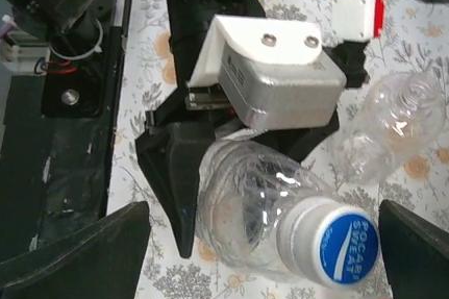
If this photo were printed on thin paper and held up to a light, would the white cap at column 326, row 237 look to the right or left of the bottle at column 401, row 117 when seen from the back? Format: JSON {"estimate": "right"}
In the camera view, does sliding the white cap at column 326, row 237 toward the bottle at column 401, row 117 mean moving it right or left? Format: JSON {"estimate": "right"}
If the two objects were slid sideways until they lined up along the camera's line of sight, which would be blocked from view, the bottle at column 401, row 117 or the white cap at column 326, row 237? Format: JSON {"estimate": "the bottle"}
